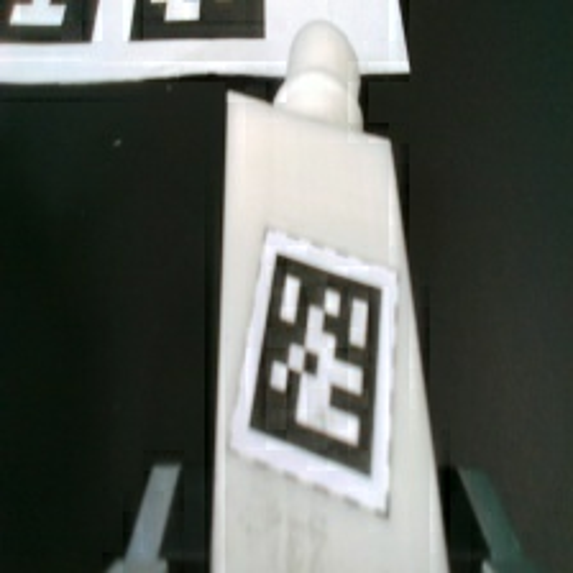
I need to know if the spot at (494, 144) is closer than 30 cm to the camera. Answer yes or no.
yes
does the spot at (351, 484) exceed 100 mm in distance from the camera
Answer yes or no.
no
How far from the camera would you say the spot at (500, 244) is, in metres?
around 0.119 m
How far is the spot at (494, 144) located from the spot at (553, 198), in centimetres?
around 1.9 cm
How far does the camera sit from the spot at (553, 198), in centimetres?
around 12.5 cm
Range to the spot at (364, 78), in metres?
around 0.140 m
